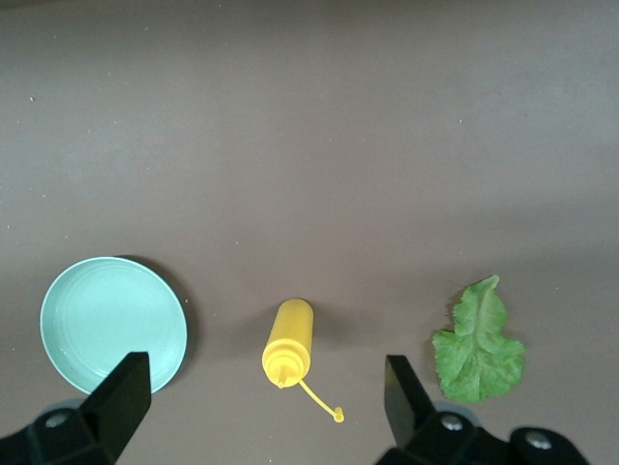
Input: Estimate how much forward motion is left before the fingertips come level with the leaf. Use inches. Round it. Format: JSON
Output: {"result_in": 13}
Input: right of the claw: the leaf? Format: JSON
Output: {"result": true}
